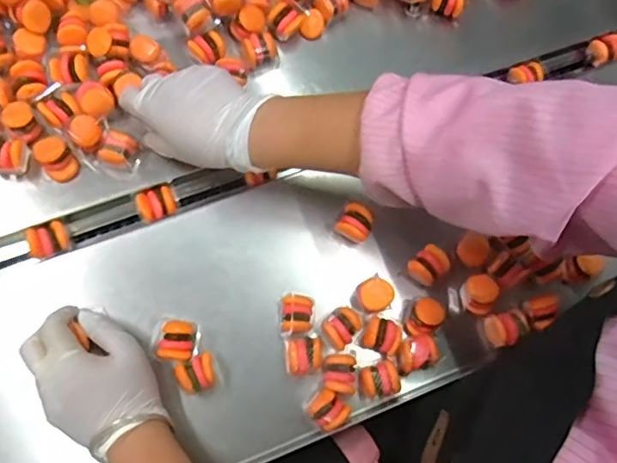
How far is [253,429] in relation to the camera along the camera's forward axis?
505 mm

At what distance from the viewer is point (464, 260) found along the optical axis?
1.735ft

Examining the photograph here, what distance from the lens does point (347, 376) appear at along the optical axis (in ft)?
1.601

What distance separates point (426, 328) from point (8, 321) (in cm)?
36.1

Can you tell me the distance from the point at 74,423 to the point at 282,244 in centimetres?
22.8

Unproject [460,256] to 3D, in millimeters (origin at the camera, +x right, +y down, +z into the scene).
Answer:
(140, 23, 529)

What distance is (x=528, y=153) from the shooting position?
0.351 metres

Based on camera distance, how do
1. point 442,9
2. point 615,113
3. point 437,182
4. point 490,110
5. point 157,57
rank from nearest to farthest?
point 615,113, point 490,110, point 437,182, point 157,57, point 442,9

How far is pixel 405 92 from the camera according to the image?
1.336 feet

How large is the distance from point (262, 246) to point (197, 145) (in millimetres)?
116

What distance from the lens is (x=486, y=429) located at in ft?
1.371

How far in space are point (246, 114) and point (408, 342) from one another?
0.241m

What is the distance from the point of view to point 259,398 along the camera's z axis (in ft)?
1.690

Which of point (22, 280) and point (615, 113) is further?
point (22, 280)

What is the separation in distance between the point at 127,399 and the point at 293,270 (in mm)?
183

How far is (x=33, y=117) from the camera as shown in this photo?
1.717 feet

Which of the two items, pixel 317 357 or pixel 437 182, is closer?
pixel 437 182

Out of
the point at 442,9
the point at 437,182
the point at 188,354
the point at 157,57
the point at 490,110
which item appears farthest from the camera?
the point at 442,9

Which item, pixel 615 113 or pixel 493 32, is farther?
pixel 493 32

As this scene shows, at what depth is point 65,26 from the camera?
553mm

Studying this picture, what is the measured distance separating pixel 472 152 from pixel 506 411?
18.7cm

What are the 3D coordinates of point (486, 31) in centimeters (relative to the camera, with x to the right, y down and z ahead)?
(19.7, -22.1, 63.5)

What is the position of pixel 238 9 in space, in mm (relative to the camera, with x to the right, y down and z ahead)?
(-68, -216, 557)
